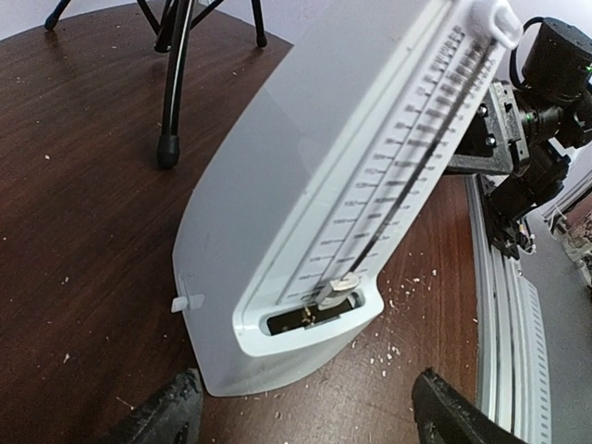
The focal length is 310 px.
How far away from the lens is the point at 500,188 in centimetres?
42.9

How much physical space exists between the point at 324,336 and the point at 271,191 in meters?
0.071

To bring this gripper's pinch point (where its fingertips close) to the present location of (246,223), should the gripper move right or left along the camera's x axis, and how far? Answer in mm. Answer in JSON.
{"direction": "left", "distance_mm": 20}

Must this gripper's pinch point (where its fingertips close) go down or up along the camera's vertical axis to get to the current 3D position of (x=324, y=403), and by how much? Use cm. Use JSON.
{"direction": "down", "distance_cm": 5.4}

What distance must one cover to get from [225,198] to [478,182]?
0.520 meters

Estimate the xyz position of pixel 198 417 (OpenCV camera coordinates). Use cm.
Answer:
(-3.7, 6.4, 9.0)

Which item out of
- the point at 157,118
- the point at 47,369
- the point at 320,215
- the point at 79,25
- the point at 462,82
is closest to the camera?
the point at 462,82

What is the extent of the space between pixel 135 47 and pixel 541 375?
660mm

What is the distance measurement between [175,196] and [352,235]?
16.4cm

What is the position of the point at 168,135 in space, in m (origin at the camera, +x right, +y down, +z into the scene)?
(-0.104, -0.073, 0.215)

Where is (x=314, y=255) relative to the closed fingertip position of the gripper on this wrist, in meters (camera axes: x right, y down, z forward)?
(0.002, -0.044, 0.009)

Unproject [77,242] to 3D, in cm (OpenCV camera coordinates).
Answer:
(-14.6, 0.7, 16.3)

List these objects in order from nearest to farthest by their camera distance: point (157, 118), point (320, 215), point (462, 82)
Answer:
point (462, 82) → point (320, 215) → point (157, 118)

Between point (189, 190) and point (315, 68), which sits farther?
point (189, 190)

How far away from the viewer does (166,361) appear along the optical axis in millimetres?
150

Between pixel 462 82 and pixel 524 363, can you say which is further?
pixel 524 363

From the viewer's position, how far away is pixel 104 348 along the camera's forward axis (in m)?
0.137

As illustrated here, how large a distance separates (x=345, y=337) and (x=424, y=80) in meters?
0.118

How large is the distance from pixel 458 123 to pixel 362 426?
0.595 feet

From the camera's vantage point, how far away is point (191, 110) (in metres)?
0.287

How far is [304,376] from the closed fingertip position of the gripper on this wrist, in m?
0.088

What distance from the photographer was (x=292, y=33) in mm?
576

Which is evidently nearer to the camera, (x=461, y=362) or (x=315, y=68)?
(x=315, y=68)

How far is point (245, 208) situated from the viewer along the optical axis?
0.340 feet

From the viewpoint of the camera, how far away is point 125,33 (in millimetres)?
338

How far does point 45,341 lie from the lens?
12.2cm

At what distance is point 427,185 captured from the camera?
10.2 cm
